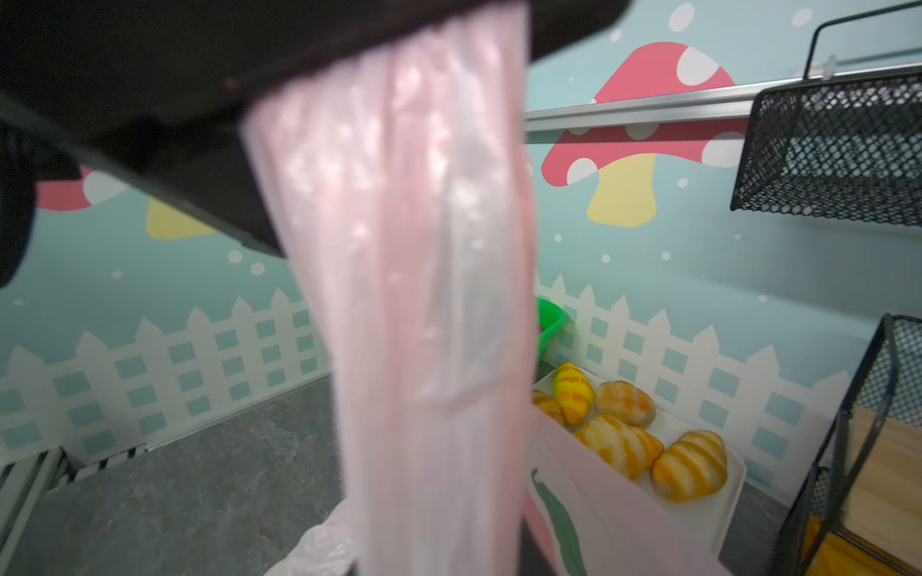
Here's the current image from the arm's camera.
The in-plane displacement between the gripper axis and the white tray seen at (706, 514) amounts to 28.6cm right and 29.9cm down.
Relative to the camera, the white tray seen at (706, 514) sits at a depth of 36.1cm.
